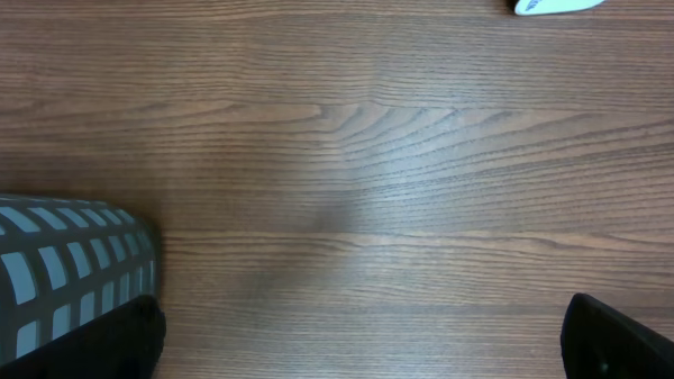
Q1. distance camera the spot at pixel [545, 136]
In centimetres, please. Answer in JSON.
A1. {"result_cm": 35.4}

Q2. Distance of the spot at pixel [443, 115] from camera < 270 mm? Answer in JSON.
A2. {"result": false}

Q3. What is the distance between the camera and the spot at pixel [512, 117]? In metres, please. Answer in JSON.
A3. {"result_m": 0.353}

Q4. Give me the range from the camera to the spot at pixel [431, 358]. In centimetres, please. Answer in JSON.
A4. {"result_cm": 35.9}

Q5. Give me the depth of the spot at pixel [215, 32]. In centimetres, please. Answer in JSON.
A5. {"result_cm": 34.8}

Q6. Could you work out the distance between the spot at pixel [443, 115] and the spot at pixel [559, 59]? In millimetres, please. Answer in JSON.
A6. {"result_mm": 129}

